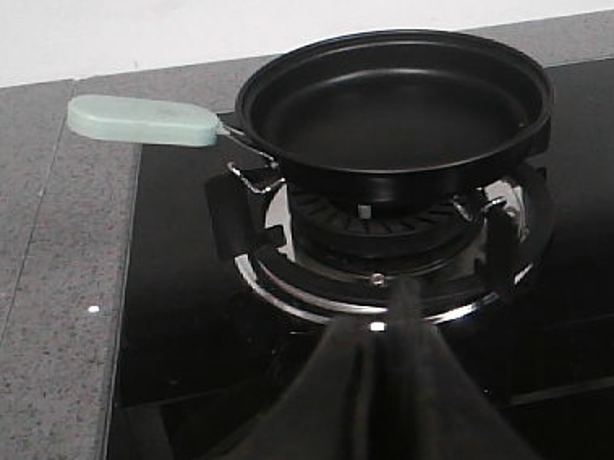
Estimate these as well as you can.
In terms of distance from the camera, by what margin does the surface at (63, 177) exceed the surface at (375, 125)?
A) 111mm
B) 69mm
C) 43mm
A
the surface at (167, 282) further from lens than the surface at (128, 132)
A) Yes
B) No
A
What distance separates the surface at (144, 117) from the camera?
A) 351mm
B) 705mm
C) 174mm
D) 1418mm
A
